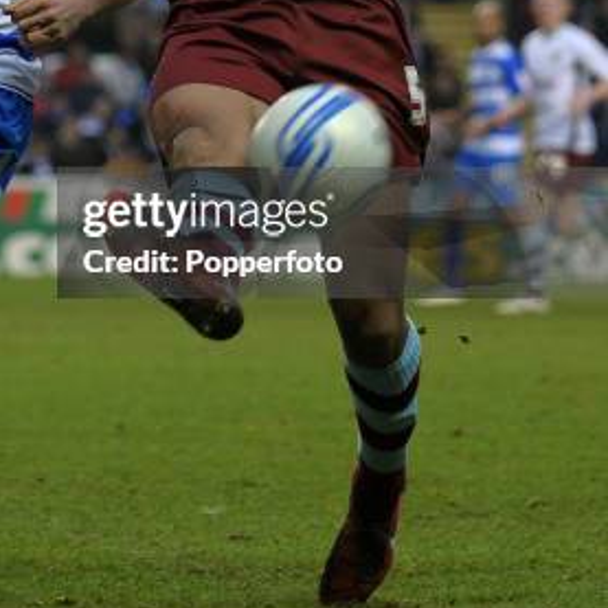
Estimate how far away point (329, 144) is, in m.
10.953
